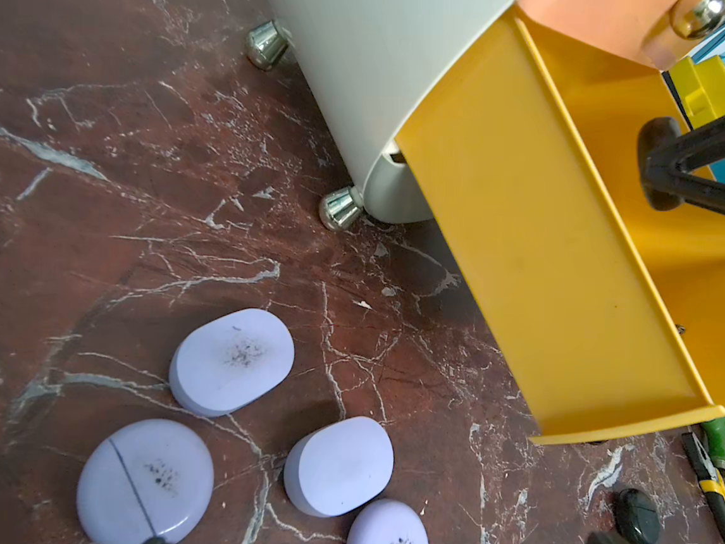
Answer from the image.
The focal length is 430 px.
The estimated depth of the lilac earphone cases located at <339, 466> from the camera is 8 inches.
